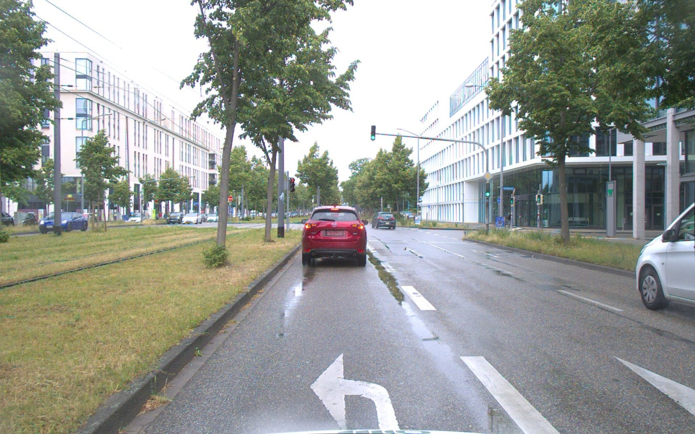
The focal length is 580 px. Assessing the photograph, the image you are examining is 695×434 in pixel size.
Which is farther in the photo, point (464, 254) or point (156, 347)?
point (464, 254)

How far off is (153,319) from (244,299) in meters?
2.27

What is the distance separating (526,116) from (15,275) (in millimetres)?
18292

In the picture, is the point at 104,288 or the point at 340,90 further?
the point at 340,90

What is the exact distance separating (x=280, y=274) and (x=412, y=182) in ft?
214

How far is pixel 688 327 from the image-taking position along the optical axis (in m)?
8.00

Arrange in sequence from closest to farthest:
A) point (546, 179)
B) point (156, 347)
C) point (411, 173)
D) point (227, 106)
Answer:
1. point (156, 347)
2. point (227, 106)
3. point (546, 179)
4. point (411, 173)

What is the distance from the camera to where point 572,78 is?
74.3 ft

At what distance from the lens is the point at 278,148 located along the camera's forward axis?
2391cm

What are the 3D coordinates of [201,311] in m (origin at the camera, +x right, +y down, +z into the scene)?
(-2.01, 1.24, 7.74)

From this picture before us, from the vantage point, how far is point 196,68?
522 inches

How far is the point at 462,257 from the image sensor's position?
2003 cm

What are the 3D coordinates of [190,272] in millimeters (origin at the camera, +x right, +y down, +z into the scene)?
(-3655, 1274, 13168)

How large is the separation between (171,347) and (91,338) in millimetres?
920

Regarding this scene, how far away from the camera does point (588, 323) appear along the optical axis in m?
8.17

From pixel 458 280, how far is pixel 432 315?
4846 millimetres

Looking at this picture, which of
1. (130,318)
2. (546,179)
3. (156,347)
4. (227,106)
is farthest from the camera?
(546,179)

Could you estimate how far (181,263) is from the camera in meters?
15.5

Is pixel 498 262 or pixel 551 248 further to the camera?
pixel 551 248

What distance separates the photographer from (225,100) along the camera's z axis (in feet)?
46.1

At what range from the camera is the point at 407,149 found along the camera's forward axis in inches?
3100

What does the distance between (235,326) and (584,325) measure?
4754 millimetres

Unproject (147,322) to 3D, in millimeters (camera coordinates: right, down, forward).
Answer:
(-2449, 1238, 6965)
